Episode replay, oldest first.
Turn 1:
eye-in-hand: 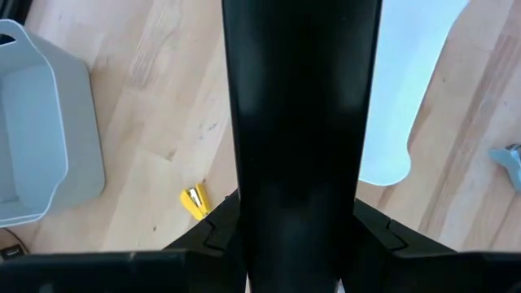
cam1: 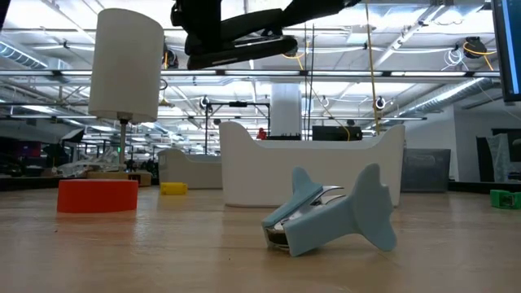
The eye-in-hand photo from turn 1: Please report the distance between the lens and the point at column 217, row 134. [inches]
approximately 12.0 inches
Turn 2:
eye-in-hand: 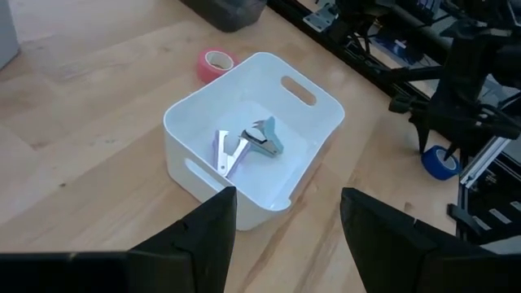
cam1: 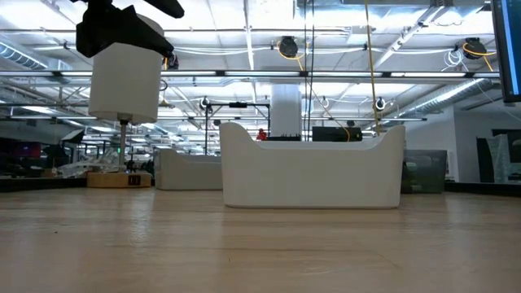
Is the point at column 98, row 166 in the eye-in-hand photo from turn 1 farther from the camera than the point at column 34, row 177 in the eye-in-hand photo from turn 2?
yes
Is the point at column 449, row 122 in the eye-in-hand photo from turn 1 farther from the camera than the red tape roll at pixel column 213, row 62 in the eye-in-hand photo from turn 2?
no
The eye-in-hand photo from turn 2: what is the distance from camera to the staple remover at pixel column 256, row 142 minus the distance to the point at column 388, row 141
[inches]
approximately -5.6 inches
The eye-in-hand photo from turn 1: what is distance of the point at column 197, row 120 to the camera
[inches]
approximately 12.1 inches
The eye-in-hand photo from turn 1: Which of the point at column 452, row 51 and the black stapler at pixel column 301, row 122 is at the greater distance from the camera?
the point at column 452, row 51
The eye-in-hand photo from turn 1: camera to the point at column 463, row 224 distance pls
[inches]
approximately 10.6 inches
